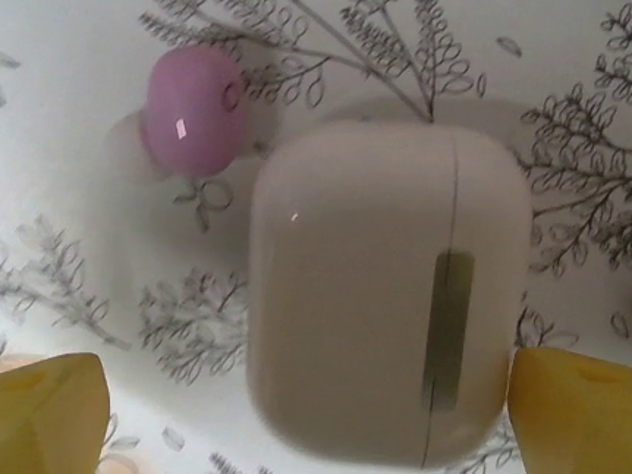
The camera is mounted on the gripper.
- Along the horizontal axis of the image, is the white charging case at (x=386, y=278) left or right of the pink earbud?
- right
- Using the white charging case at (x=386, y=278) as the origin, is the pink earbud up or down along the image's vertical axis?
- up
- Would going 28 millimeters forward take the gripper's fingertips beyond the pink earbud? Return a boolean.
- true
